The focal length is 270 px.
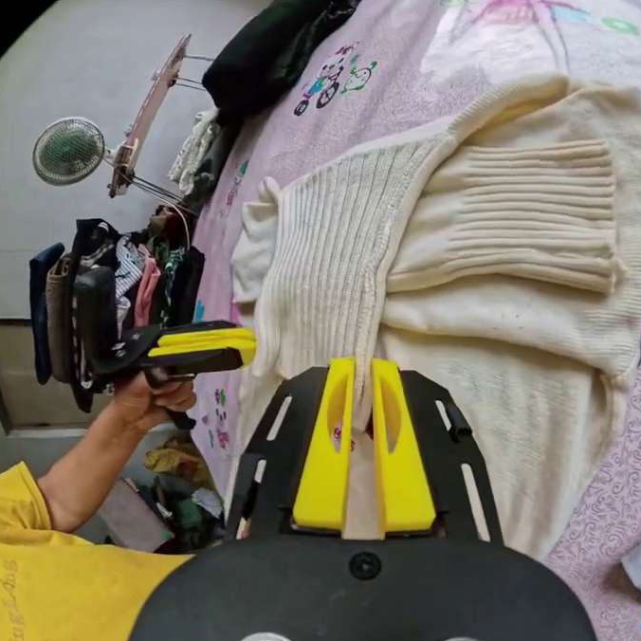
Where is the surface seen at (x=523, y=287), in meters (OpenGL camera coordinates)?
(0.105, 0.021, -0.114)

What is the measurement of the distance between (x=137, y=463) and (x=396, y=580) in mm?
2623

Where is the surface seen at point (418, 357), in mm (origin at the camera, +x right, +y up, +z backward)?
(67, -24, -173)

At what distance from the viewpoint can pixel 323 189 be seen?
0.232m

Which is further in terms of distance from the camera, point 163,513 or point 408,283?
point 163,513

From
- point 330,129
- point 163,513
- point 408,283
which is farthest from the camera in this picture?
point 163,513

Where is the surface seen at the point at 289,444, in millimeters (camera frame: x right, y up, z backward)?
(-10, -37, -74)

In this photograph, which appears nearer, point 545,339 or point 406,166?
point 545,339

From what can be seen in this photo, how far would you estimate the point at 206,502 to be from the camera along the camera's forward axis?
1908 mm

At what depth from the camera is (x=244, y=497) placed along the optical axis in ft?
0.194

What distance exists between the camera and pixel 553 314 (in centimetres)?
9.7

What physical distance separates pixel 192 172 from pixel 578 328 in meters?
1.036

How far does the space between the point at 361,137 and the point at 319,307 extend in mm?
199

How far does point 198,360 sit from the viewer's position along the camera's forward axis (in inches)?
7.63

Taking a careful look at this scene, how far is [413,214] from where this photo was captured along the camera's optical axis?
0.565 ft

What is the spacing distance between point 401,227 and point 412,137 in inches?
3.18

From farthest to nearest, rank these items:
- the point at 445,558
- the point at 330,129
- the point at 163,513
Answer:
the point at 163,513
the point at 330,129
the point at 445,558

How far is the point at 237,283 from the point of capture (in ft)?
1.240

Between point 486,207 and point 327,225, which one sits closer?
point 486,207

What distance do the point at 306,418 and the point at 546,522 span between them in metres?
0.156

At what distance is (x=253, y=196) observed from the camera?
48.0 centimetres

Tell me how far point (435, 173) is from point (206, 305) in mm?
591

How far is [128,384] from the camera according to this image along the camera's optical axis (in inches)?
8.07
